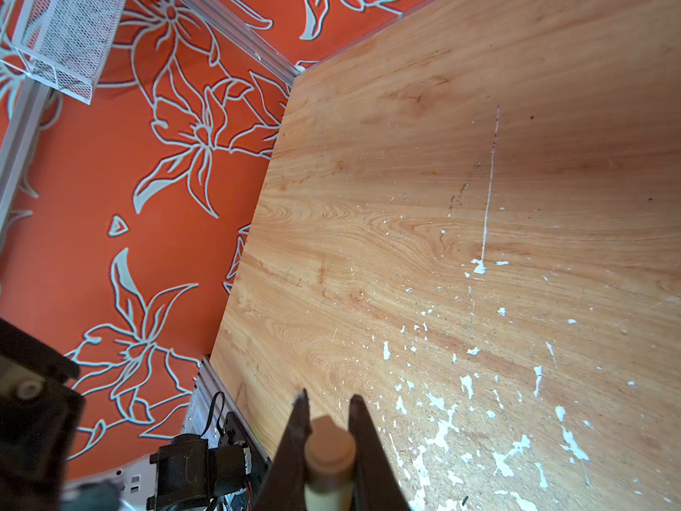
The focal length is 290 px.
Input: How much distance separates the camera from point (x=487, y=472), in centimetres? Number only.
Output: 25.4
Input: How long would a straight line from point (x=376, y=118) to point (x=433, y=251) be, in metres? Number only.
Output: 0.247
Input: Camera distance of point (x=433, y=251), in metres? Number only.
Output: 0.337
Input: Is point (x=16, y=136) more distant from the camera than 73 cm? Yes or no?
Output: no
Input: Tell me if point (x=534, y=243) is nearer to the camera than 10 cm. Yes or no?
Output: no
